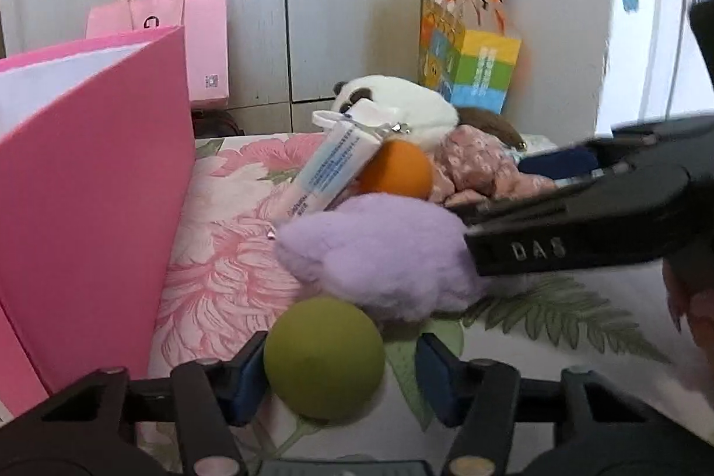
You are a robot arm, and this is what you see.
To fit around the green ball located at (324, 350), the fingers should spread 3.6 centimetres.
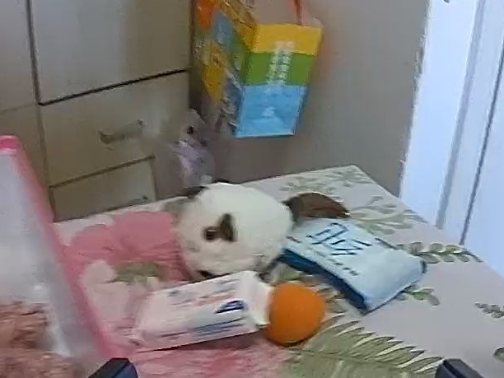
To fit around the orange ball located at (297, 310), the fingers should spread 3.9 centimetres.
